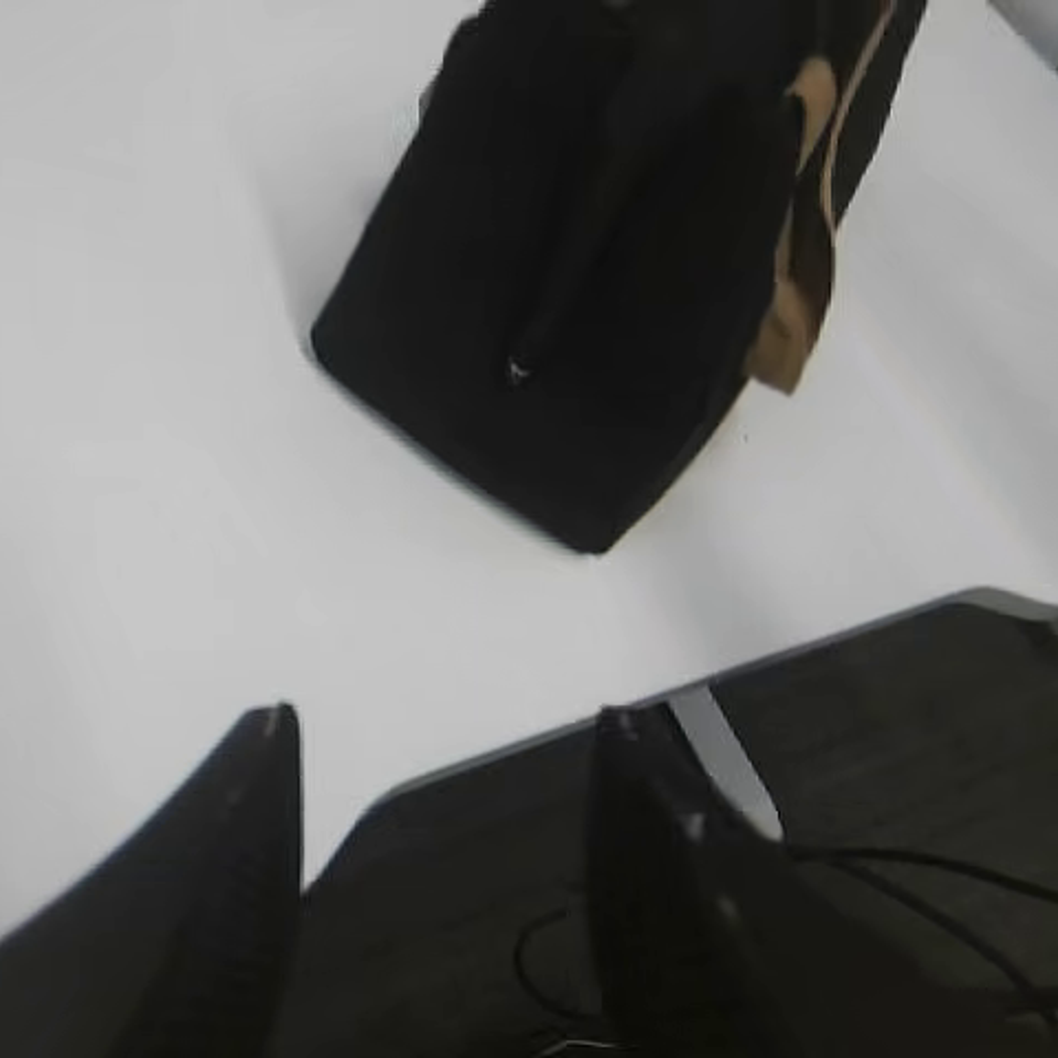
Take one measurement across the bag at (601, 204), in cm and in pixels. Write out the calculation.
True size ≈ 15.3 cm
Edges: (423, 119), (822, 310)
Apparent size = √((822 − 423)² + (310 − 119)²) = 442 px
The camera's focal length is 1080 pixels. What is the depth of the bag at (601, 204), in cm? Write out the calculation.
Distance = focal length × true size ÷ apparent size = 1080 × 15.3 ÷ 442 = 37.4 cm
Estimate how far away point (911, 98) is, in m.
0.629
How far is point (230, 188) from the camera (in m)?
0.448
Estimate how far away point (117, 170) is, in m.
0.435
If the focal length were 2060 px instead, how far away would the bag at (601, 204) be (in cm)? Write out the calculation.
Distance = focal length × true size ÷ apparent size = 2060 × 15.3 ÷ 442 = 71.3 cm
